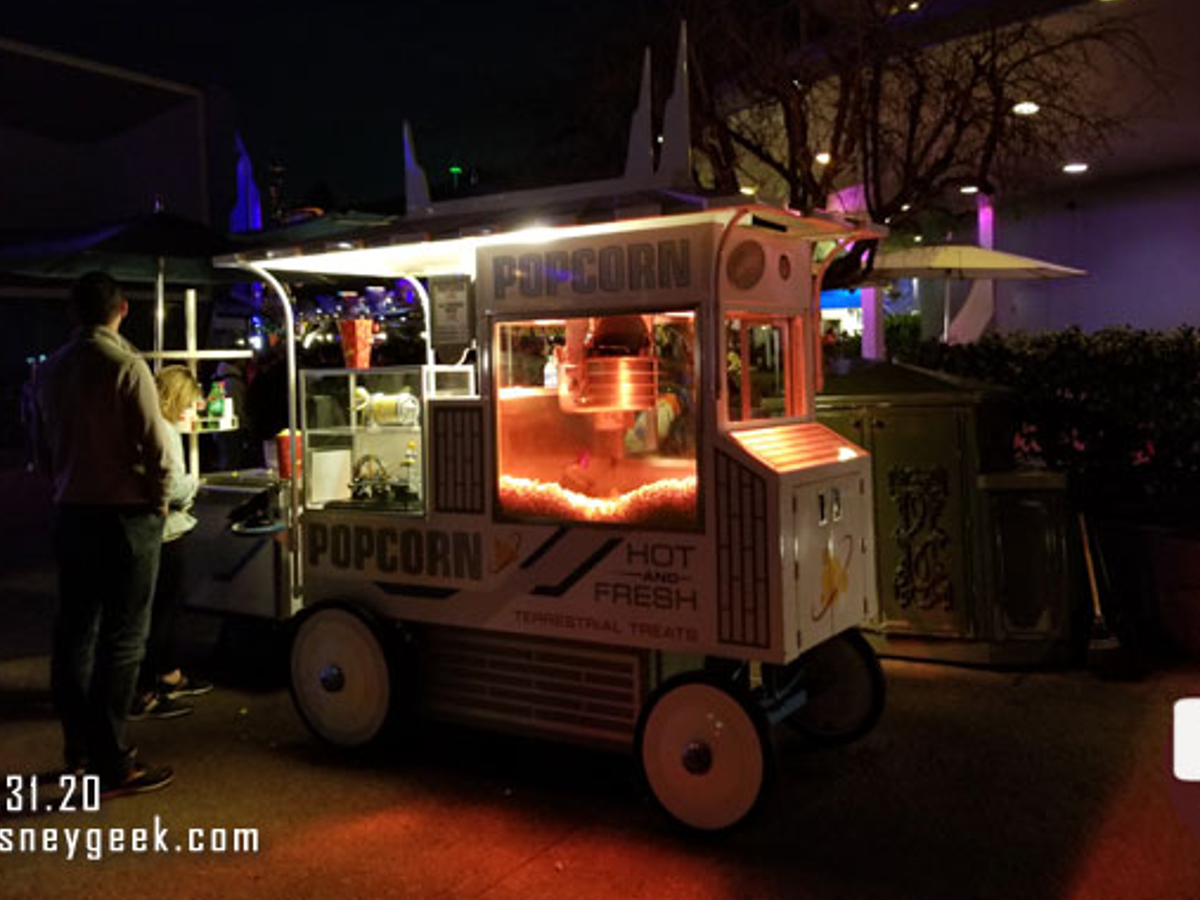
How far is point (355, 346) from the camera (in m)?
6.023
